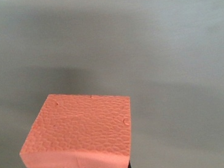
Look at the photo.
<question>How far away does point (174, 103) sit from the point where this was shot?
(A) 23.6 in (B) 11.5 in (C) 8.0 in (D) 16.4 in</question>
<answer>B</answer>
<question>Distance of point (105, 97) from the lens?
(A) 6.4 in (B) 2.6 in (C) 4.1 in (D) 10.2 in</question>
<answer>A</answer>
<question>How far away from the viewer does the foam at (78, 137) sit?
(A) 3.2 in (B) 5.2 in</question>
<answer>B</answer>
